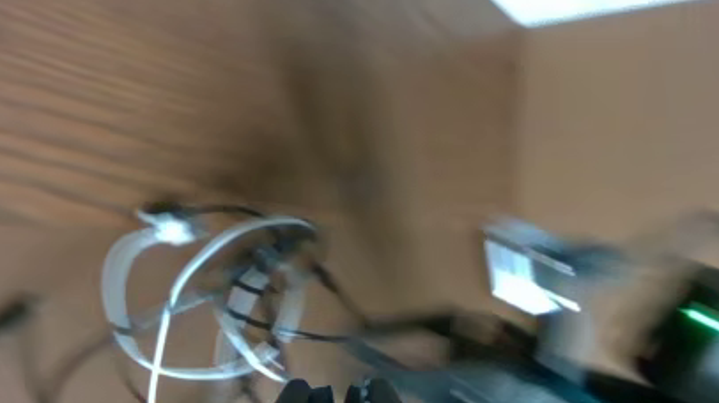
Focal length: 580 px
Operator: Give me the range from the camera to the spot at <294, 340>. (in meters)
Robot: 0.49 m
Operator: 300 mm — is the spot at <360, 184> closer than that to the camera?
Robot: no
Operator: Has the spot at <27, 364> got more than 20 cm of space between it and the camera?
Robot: yes
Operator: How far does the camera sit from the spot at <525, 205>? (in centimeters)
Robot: 97 cm
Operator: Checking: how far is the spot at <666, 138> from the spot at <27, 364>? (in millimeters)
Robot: 869 mm
